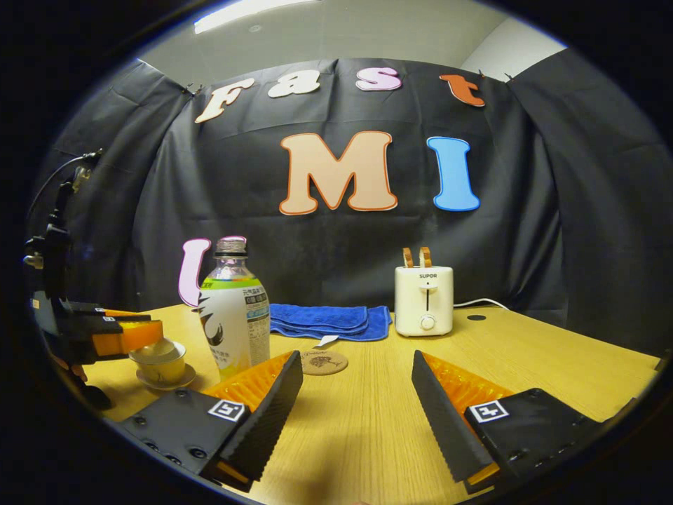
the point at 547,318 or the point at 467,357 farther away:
point at 547,318
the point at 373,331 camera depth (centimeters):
48.7
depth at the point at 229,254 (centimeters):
18.3
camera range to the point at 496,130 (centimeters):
57.2
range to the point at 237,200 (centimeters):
76.2
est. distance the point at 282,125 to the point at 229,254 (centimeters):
80.4
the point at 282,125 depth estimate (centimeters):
73.7
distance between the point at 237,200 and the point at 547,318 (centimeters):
117.0
